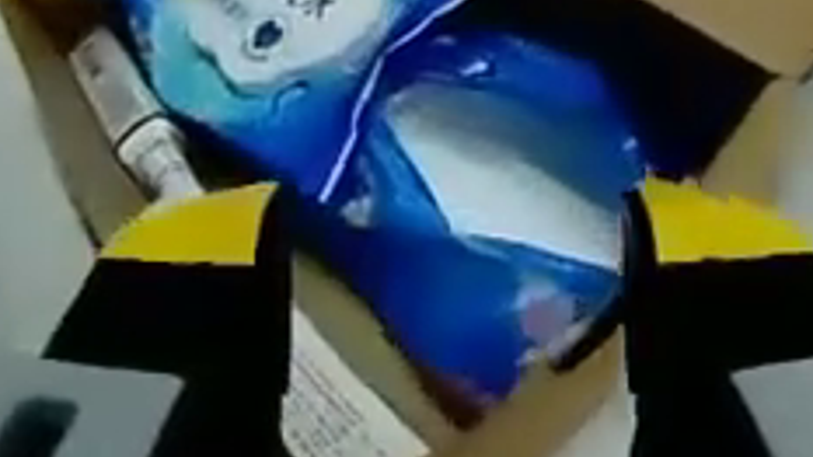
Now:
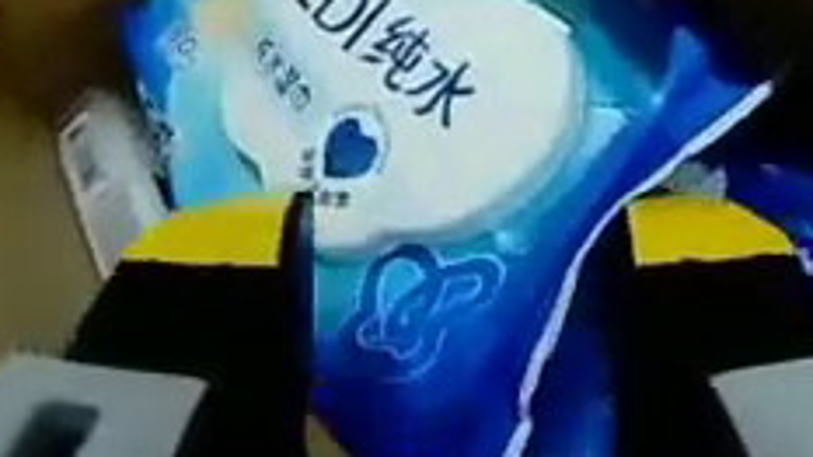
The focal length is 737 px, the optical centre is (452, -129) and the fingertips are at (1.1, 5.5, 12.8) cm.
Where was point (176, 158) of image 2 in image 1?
[155, 61]
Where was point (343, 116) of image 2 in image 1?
[265, 20]
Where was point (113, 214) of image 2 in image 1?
[111, 93]
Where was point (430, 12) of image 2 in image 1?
out of view
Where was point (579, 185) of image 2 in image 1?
[382, 38]
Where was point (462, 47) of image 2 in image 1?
out of view
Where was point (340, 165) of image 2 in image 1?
[262, 43]
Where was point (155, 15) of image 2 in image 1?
out of view
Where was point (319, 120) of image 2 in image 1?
[250, 24]
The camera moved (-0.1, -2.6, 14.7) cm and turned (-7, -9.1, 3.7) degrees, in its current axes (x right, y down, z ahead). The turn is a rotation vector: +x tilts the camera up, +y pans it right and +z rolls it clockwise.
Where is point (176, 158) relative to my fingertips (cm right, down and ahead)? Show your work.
Match in image 1: (155, 61)
Lens distortion: significant, but it mostly cancels in the depth
With the camera's turn undone = (155, 61) rotated by (7, 9.1, -3.7) degrees = (298, -26)
Parallax in y = -26 − 158 = -184 px
Pixels from centre = -26 − (-129) = 103 px
Depth = (focal length × move down − pixels from centre × move ahead) ÷ parallax = (737 × (-2.6) − 103 × 14.7) ÷ (-184) = (-1916.2 − 1514.1) ÷ (-184) = -3430.3 ÷ (-184) = 18.6 cm
Right of the camera ≈ -7.8 cm
Down from the camera ≈ 8.1 cm
Offset = (right, down, depth) − fingertips = (-7.8, 8.1, 18.6) − (1.1, 5.5, 12.8) = (-8.9, 2.6, 5.8) cm
Would closing now pinch that exact spot? no
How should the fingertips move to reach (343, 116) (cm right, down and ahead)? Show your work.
Match in image 1: (265, 20)
Lens distortion: small
With the camera's turn undone = (265, 20) rotated by (7, 9.1, -3.7) degrees = (395, -67)
Parallax in y = -67 − 116 = -183 px
Pixels from centre = -67 − (-129) = 62 px
Depth = (focal length × move down − pixels from centre × move ahead) ÷ parallax = (737 × (-2.6) − 62 × 14.7) ÷ (-183) = (-1916.2 − 911.4) ÷ (-183) = -2827.6 ÷ (-183) = 15.5 cm
Right of the camera ≈ -2.4 cm
Down from the camera ≈ 5.4 cm
Offset = (right, down, depth) − fingertips = (-2.4, 5.4, 15.5) − (1.1, 5.5, 12.8) = (-3.5, -0.1, 2.7) cm
Would closing now pinch that exact spot? no
